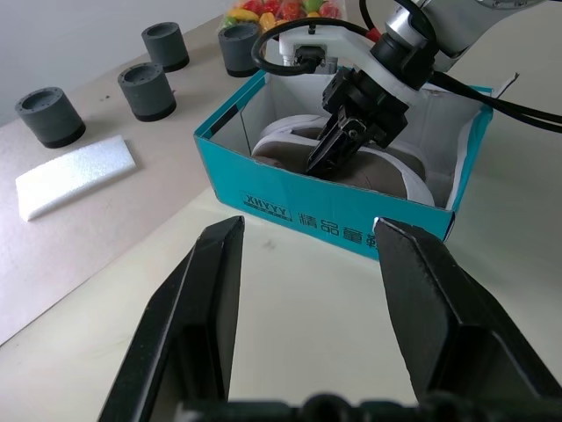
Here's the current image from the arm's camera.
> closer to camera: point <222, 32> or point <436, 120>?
point <436, 120>
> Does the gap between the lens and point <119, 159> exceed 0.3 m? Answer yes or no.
yes
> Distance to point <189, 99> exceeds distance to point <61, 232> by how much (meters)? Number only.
0.135
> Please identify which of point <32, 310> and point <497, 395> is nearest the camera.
point <497, 395>
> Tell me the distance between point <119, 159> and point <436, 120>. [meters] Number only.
0.369
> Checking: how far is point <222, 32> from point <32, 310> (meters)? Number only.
0.434
